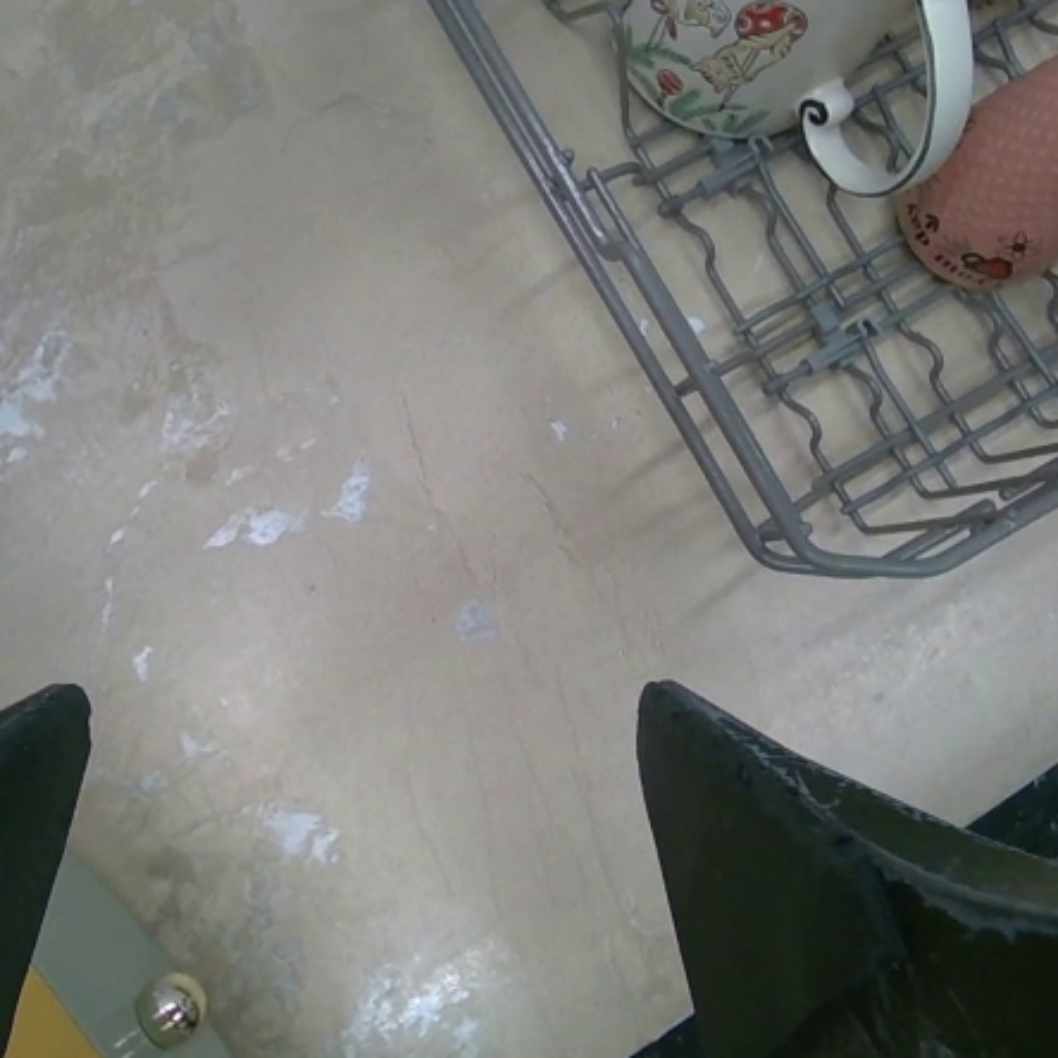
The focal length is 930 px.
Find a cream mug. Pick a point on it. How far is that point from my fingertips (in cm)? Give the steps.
Where the fingertips would meet: pixel (361, 705), depth ≈ 14.8 cm
Cream mug: pixel (742, 53), depth ≈ 31.9 cm
Forward = object depth − fingertip depth = 31.9 − 14.8 = 17.1 cm
Right of the fingertips ≈ 12.3 cm
Down from the fingertips ≈ -19.7 cm
Straight-line distance = √(forward² + right² + down²) = √(17.1² + 12.3² + (-19.7)²) = 28.8 cm
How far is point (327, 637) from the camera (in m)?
0.372
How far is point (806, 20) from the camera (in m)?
0.297
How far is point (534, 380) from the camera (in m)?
0.377
